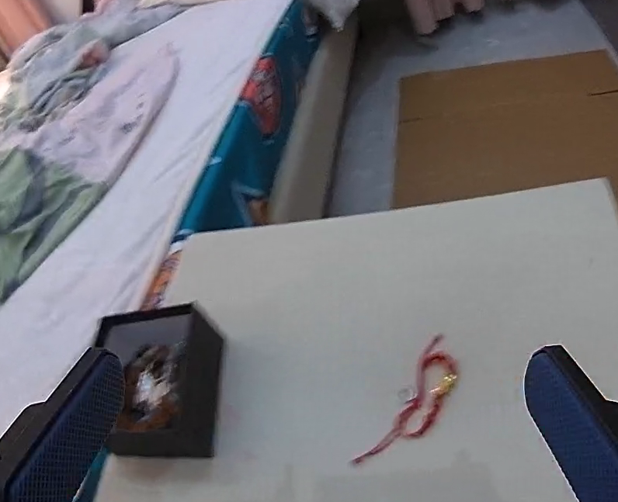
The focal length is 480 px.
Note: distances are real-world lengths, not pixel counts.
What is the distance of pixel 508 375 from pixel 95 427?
11.37 inches

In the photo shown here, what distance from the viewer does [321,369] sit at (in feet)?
1.208

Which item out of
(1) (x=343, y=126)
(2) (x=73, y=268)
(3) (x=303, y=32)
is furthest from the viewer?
(1) (x=343, y=126)

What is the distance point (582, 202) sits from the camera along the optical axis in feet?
1.201

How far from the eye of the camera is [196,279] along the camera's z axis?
0.482 meters

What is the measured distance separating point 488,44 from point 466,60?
0.388 ft

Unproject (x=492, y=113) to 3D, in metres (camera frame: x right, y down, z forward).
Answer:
(0.486, -0.359, 1.164)

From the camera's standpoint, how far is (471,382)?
316 millimetres

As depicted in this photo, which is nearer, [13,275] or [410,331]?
[410,331]

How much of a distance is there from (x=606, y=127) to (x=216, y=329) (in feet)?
3.466

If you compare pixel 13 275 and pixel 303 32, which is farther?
pixel 303 32

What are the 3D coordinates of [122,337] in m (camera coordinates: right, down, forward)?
(-0.173, 0.082, 0.416)

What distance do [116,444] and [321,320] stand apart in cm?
20.2

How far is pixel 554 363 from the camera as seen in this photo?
0.301 feet

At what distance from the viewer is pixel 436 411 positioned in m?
0.312

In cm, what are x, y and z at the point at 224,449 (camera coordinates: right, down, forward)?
(-6.6, 15.6, 34.8)

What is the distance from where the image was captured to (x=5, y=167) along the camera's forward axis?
2.316ft

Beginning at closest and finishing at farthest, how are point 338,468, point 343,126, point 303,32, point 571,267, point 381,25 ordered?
point 338,468 → point 571,267 → point 303,32 → point 343,126 → point 381,25

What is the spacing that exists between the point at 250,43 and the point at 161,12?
57.4 cm

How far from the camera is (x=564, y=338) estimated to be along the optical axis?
305 mm

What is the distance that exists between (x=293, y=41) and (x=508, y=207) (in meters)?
0.731

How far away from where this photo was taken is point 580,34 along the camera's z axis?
49.32 inches
